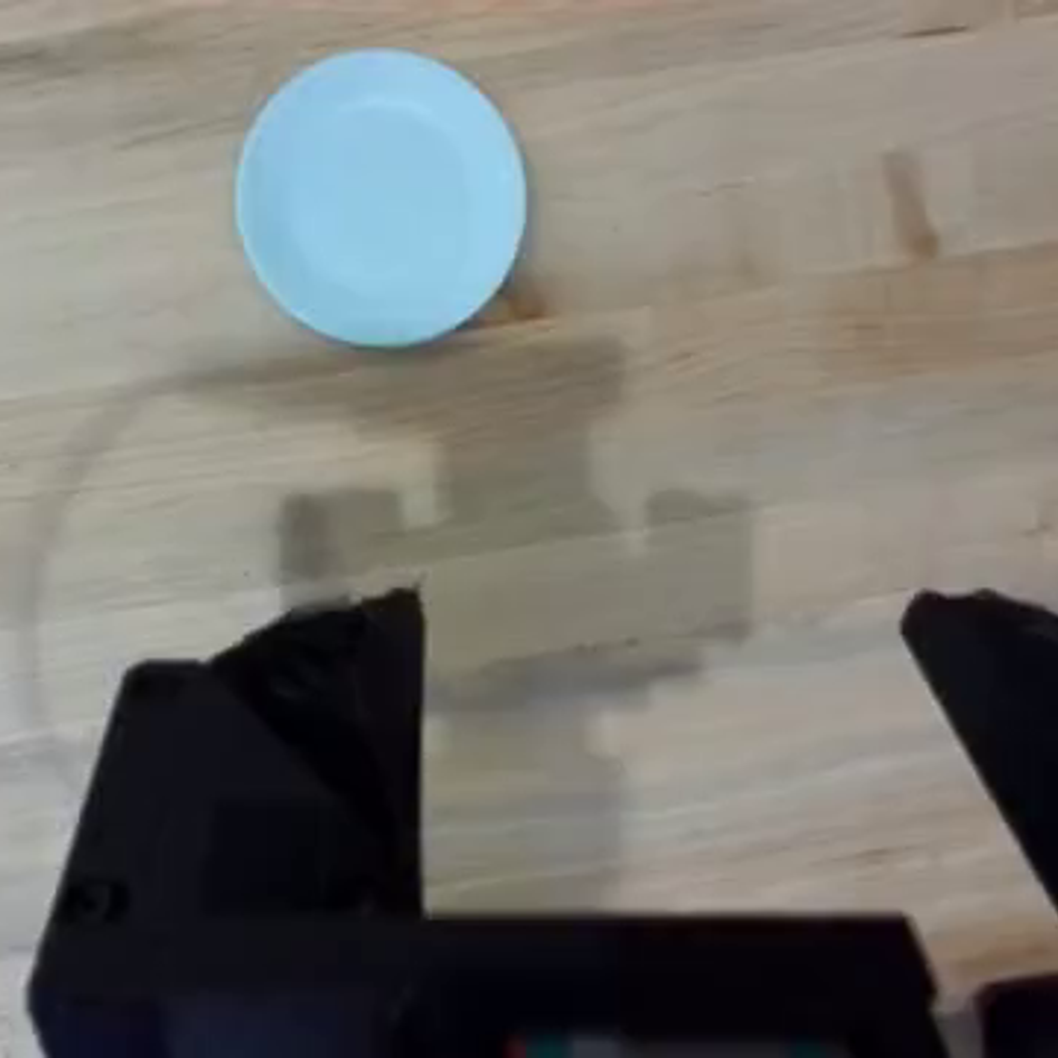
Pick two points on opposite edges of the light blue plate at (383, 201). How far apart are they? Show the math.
Real size ≈ 11.6 cm
Opposite edges: (233, 199), (527, 199)
Size in pixels = 527 − 233 = 294 px
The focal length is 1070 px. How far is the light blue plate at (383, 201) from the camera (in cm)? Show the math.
Distance = focal length × real size / size in pixels = 1070 × 11.6 / 294 = 42.2 cm
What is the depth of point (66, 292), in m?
0.43
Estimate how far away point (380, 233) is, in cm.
42.7
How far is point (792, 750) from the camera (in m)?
0.46
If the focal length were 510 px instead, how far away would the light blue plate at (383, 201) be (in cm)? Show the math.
Distance = focal length × real size / size in pixels = 510 × 11.6 / 294 = 20.1 cm
